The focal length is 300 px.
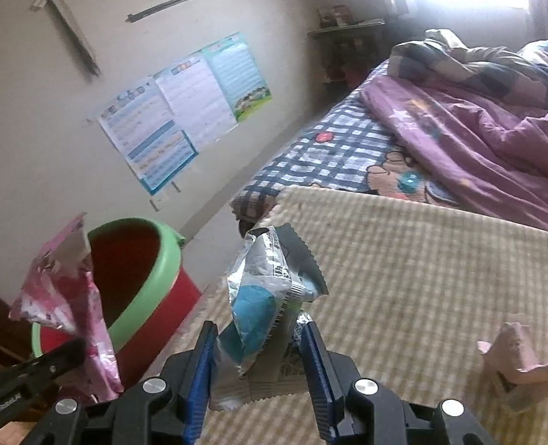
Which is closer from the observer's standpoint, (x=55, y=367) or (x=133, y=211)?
(x=55, y=367)

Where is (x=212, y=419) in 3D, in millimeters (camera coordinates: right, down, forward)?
(-50, 163, 205)

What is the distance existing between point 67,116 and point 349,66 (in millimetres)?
2379

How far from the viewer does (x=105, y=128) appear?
51.52 inches

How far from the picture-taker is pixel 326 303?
0.257 m

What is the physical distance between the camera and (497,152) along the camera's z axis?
0.712 m

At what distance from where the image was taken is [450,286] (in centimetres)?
22.3

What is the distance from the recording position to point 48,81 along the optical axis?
3.281 feet

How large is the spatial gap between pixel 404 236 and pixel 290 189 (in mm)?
170

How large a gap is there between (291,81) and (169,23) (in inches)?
45.13

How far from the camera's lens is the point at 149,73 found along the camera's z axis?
1.409 metres

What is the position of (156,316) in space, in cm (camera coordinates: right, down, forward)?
(-11.5, 9.0, 26.4)

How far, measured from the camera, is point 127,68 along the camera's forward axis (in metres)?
1.303

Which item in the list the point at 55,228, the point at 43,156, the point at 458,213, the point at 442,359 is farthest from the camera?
the point at 55,228

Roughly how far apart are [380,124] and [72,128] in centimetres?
142.1

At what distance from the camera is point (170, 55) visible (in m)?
1.470

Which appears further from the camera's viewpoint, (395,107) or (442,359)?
(395,107)
